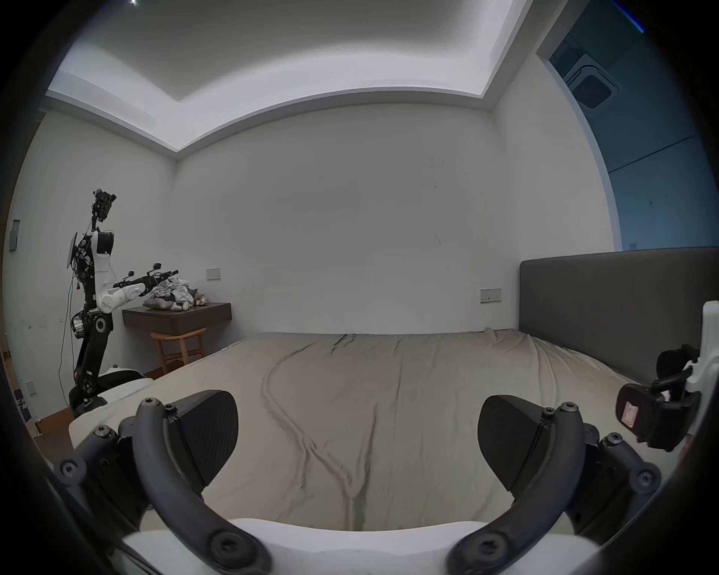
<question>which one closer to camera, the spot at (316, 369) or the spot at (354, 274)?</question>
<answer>The spot at (316, 369).</answer>
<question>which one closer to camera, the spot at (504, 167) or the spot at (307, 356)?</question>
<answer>The spot at (307, 356).</answer>
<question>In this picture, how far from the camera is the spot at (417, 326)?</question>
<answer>1.40 metres.</answer>
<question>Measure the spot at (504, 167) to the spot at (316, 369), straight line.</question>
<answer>1.89 metres.</answer>
